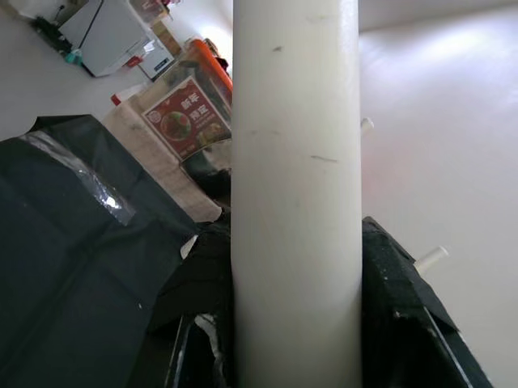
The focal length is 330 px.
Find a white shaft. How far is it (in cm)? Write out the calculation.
Pixel: (297, 198)
Edges: (232, 194), (359, 194)
Apparent size = 359 − 232 = 127 px
Actual size ≈ 2.6 cm
Depth = focal length × actual size / apparent size = 330 × 2.6 / 127 = 6.8 cm
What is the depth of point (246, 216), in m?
0.07
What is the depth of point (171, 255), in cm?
53.6
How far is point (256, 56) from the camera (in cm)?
6.7
